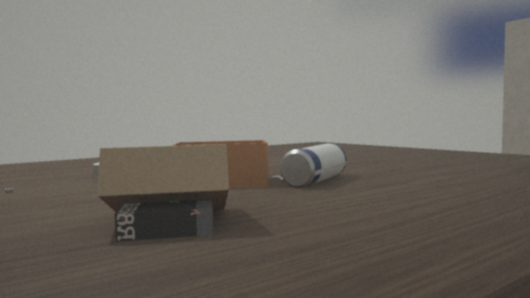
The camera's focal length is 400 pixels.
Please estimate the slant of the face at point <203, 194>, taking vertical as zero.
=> Roughly 64 deg.
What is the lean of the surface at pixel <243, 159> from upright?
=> Roughly 0 deg.
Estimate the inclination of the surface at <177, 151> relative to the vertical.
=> Roughly 24 deg.
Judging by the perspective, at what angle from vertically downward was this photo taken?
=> Roughly 85 deg.
